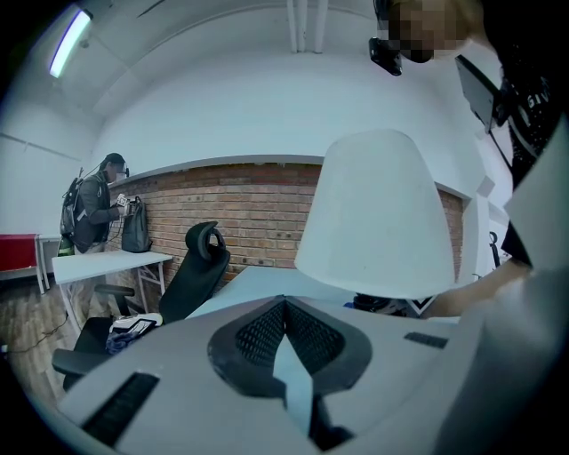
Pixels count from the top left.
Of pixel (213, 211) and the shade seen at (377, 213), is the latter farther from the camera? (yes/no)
No
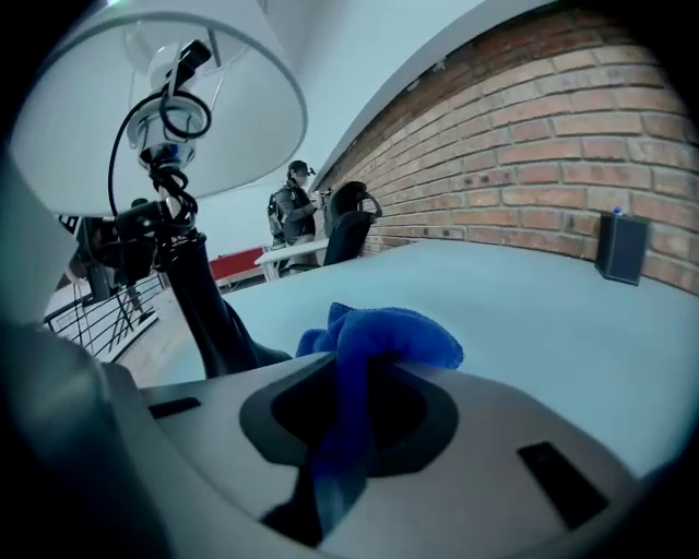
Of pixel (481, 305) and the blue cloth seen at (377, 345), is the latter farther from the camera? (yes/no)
No
